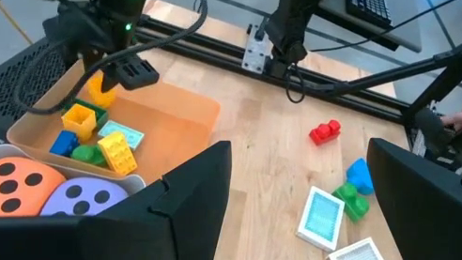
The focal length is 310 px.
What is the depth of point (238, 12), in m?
2.411
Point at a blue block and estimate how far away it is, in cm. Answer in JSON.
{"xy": [358, 172], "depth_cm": 58.5}
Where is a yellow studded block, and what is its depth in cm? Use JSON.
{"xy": [114, 147], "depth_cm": 44.1}
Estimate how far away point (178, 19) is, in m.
0.766
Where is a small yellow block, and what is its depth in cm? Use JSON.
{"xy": [78, 119], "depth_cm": 46.6}
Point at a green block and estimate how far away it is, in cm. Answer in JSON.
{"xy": [346, 192], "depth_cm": 54.7}
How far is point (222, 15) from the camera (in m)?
2.314
